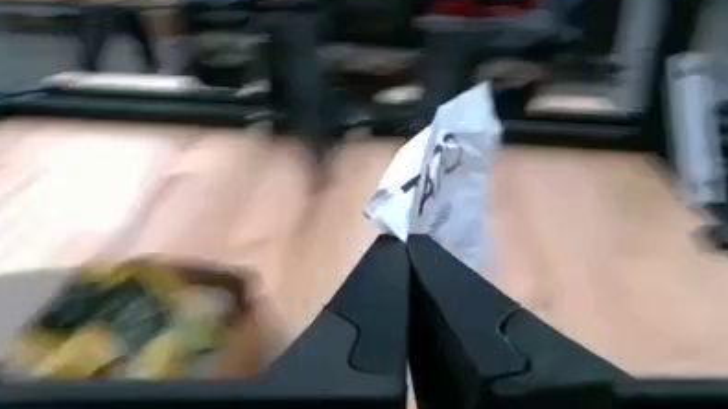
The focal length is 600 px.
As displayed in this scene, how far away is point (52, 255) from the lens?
0.424 meters

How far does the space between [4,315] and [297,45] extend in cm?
25.7

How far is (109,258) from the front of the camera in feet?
1.384

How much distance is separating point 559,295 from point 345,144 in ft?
0.964

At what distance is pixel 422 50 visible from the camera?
26.8cm

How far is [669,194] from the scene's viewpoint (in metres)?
0.542

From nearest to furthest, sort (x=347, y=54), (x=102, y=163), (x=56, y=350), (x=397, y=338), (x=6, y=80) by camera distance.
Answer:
1. (x=397, y=338)
2. (x=56, y=350)
3. (x=347, y=54)
4. (x=102, y=163)
5. (x=6, y=80)

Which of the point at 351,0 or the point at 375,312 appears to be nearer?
the point at 375,312

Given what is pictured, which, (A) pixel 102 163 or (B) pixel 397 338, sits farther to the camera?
(A) pixel 102 163

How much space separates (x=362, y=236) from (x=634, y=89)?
1.143ft

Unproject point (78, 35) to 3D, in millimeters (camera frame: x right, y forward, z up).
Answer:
(-1932, 3905, 1138)

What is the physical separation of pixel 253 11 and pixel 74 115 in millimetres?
483

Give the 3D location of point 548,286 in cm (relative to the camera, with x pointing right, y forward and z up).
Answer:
(12.5, 41.2, -5.5)

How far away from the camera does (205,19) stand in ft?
0.910

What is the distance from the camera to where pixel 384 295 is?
8.0 centimetres

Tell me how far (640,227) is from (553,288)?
0.130 m

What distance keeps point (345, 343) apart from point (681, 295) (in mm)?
406

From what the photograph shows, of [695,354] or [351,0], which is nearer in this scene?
[351,0]

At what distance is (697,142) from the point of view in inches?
21.42

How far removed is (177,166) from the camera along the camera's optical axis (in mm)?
561

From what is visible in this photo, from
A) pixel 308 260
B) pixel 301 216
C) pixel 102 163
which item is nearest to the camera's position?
pixel 308 260

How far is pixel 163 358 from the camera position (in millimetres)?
273

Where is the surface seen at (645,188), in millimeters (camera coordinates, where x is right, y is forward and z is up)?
(259, 553, 15)
